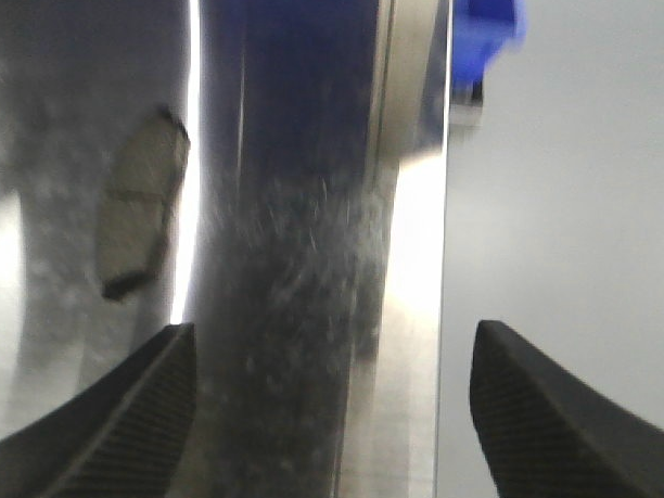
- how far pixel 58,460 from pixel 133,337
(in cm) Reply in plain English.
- The vector from pixel 58,460 to pixel 133,337 has a length of 23 centimeters.
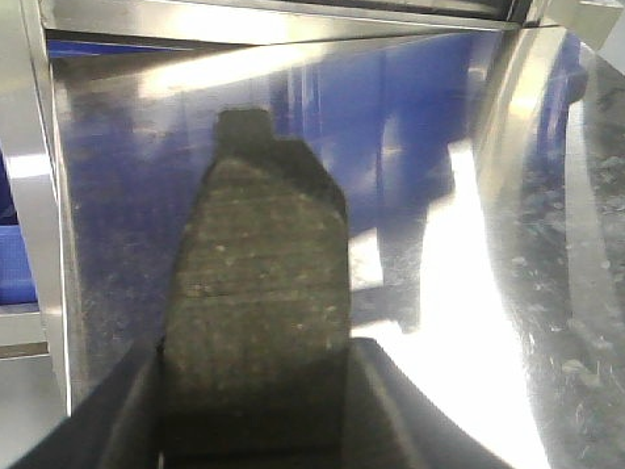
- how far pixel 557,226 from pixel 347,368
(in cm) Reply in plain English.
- The vector from pixel 557,226 to pixel 347,368 has a length of 46 centimeters.
